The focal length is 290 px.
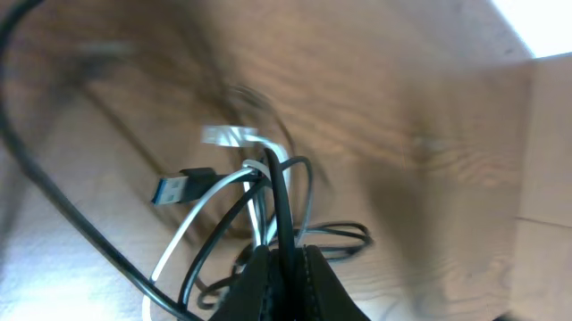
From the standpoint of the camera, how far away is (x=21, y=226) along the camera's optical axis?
156 mm

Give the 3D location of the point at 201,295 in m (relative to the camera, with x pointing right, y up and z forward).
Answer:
(-0.067, -0.104, 0.223)

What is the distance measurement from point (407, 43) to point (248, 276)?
0.390m

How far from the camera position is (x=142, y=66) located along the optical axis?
0.188 m

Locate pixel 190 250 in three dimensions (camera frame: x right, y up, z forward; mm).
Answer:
(-73, -67, 216)

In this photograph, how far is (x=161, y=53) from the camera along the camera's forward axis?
19.4 centimetres

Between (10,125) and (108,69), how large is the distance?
0.058 m

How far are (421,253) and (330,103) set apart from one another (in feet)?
0.951

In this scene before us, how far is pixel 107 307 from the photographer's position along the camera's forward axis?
0.605ft

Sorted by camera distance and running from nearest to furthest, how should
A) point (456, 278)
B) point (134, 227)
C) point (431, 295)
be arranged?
point (134, 227) → point (431, 295) → point (456, 278)

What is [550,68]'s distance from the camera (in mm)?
736

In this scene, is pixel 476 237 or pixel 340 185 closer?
pixel 340 185

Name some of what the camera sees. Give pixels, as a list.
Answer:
- blue-tipped black plug [174, 188]

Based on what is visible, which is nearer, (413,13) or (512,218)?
(413,13)

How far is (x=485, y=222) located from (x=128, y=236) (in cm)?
66.3

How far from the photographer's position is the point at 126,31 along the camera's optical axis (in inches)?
7.11

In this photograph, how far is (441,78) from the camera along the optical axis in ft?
1.443

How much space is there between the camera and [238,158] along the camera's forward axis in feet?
0.770
